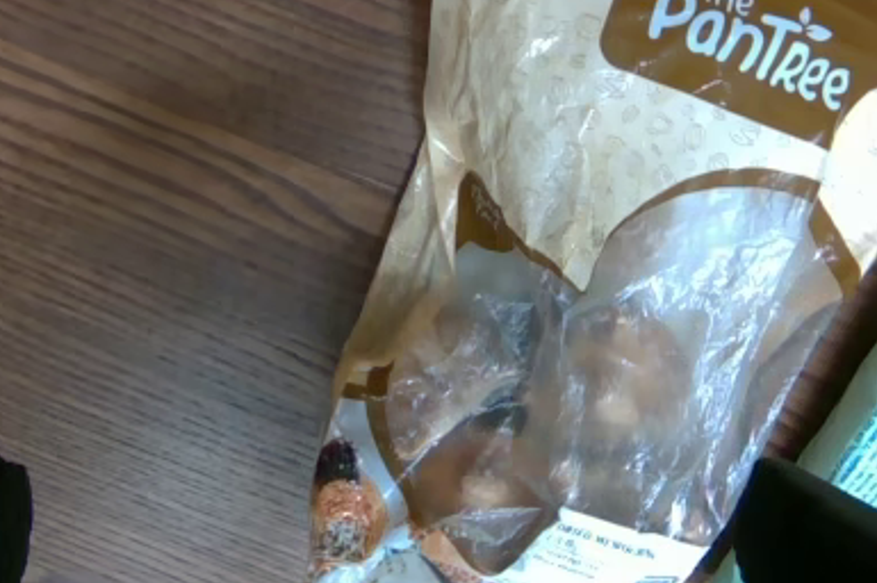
With the gripper as reference, the brown snack bag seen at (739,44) sits to the right.
To be aimed dead at the brown snack bag, I should move in my camera view up.
